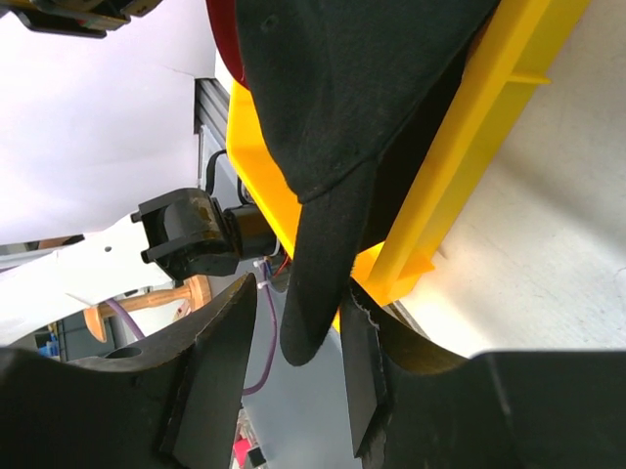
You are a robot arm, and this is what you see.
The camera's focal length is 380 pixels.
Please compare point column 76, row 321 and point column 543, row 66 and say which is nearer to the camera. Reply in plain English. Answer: Comparing point column 76, row 321 with point column 543, row 66, the nearer to the camera is point column 543, row 66.
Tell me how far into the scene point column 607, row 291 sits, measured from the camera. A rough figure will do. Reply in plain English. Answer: Point column 607, row 291 lies at roughly 7 inches from the camera.
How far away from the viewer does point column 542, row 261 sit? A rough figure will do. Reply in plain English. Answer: The camera sees point column 542, row 261 at a depth of 8 inches.
